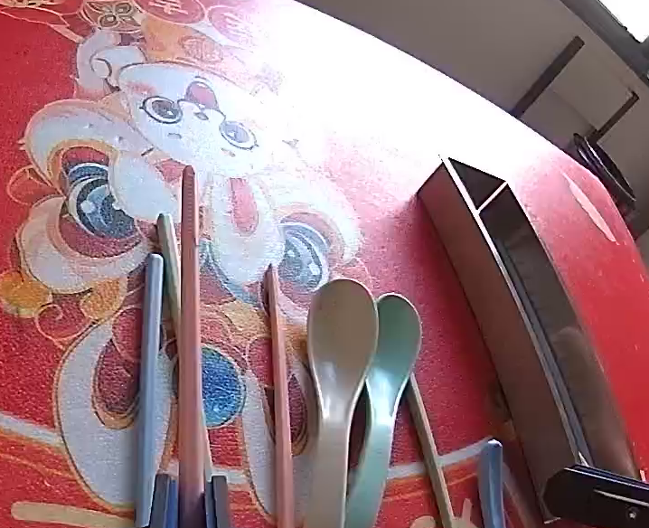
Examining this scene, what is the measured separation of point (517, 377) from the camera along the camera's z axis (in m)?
0.346

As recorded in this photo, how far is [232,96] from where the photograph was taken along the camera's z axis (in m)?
0.396

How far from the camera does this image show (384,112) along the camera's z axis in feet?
1.705

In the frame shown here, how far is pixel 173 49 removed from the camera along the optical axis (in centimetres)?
39.9

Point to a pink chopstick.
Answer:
[190, 325]

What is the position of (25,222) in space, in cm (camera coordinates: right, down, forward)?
(-13.8, -2.3, 23.4)

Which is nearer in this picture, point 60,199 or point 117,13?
point 60,199

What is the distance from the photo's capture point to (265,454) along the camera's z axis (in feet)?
0.758

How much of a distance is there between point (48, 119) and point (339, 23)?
0.441 meters

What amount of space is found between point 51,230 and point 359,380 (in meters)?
0.163

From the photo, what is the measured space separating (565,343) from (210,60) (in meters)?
0.350

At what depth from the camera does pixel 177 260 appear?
0.262 m

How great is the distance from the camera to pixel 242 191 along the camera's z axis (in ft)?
1.086

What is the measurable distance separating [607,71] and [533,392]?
161.7 cm

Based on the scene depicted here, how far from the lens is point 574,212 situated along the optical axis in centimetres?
68.8

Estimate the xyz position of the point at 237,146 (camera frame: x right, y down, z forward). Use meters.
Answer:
(-0.054, -0.077, 0.357)

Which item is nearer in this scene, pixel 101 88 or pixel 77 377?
pixel 77 377

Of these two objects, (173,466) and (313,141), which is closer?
(173,466)
